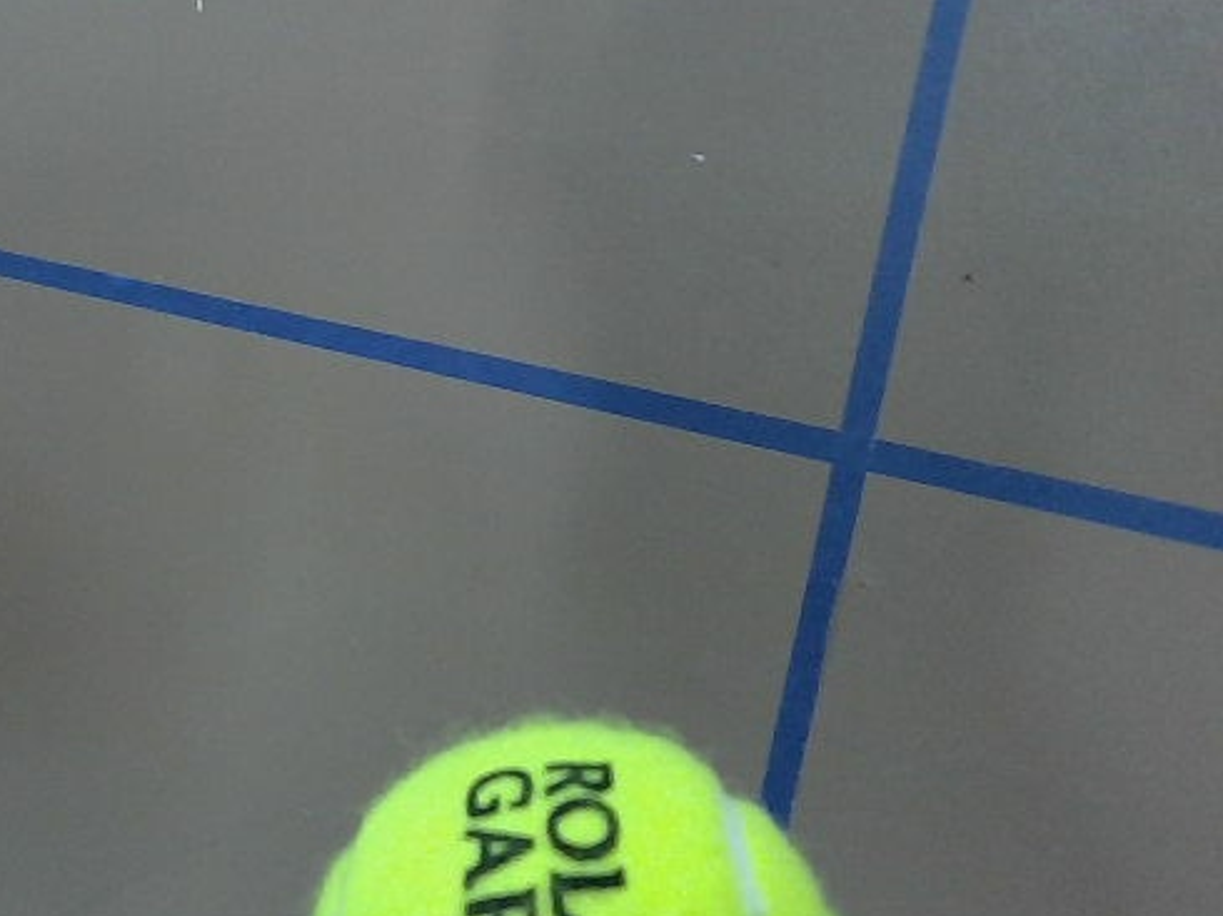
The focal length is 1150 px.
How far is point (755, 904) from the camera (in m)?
0.11
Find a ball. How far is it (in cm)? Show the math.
Position in the image: (557, 844)
Edges: (350, 844), (789, 844)
Size in the image = 789 − 350 = 439 px
True size ≈ 4.6 cm
Depth = focal length × true size ÷ size in the image = 1150 × 4.6 ÷ 439 = 12.1 cm
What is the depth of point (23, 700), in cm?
44.5
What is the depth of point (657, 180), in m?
0.37
